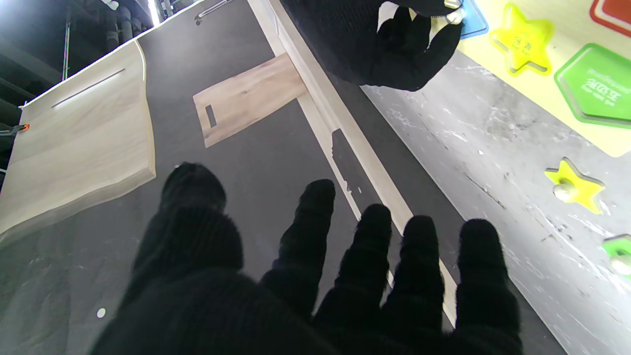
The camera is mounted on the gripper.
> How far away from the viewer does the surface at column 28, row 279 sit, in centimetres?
Roughly 62.8 centimetres.
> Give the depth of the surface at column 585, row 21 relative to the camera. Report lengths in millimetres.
The surface at column 585, row 21 sits about 131 millimetres away.
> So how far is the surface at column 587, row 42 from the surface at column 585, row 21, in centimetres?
That's roughly 1.1 centimetres.
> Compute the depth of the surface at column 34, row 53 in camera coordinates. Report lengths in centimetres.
The camera is 229.4 centimetres from the surface at column 34, row 53.
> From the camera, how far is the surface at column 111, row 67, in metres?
About 0.920 metres.
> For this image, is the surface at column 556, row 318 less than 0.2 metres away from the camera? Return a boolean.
false
